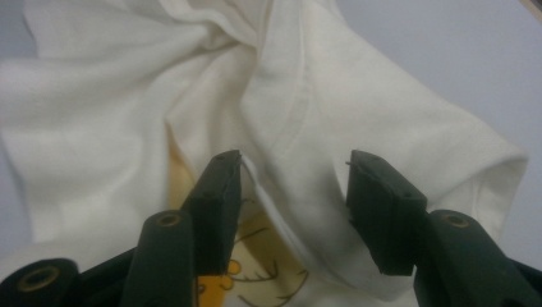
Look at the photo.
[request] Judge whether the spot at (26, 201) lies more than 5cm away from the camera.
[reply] yes
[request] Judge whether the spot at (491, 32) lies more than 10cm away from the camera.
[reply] yes
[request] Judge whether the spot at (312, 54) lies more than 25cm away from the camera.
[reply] no
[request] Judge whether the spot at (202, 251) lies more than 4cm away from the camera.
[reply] yes
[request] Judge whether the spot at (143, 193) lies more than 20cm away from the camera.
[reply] no
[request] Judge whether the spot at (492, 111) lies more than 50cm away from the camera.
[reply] no
